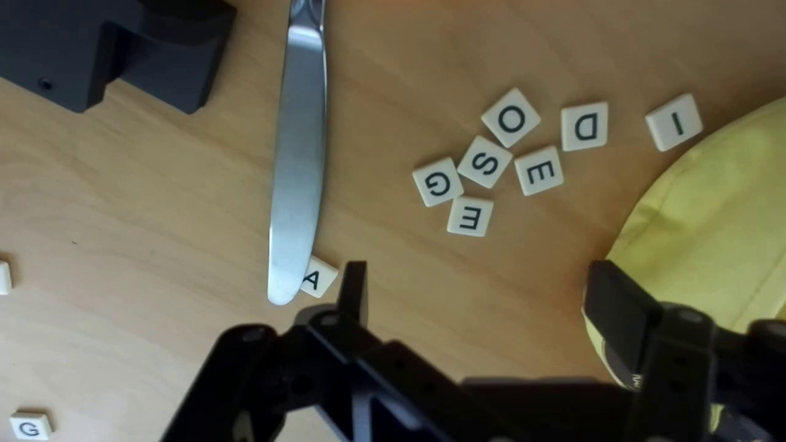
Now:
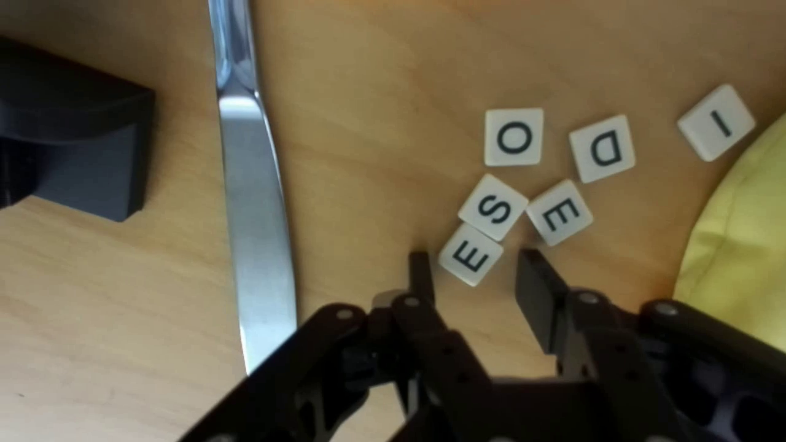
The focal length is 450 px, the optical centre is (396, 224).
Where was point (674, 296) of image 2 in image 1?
[610, 251]
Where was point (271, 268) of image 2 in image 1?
[304, 180]
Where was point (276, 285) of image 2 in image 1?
[305, 188]
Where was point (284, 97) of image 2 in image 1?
[341, 35]
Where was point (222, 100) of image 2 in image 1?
[291, 29]
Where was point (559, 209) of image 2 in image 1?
[540, 167]
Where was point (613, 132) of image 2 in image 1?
[595, 115]
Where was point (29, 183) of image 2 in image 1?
[118, 67]
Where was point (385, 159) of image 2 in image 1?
[413, 102]
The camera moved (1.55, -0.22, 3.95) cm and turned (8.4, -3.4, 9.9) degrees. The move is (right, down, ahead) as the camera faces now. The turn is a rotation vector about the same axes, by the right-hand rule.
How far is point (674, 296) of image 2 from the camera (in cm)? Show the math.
Match in image 1: (610, 251)
Lens distortion: small
Corrected for the turn = (610, 251) rotated by (-8.4, 3.4, -9.9) degrees = (654, 278)
Shift in x = 654 - 674 = -20 px
Pixels from centre = 654 - 396 = 258 px
Depth = (focal length * move right - pixels from centre * move ahead) / shift = (450 * 1.55 - 258 * 3.95) / (-20) = (697.5 - 1019.1) / (-20) = -321.6 / (-20) = 16.1 cm
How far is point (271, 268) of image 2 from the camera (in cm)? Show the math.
Match in image 1: (304, 180)
Lens distortion: small
Corrected for the turn = (304, 180) rotated by (-8.4, 3.4, -9.9) degrees = (331, 260)
Shift in x = 331 - 271 = 60 px
Pixels from centre = 331 - 396 = -65 px
Depth = (focal length * move right - pixels from centre * move ahead) / shift = (450 * 1.55 - (-65) * 3.95) / 60 = (697.5 - (-256.75)) / 60 = 954.25 / 60 = 15.9 cm
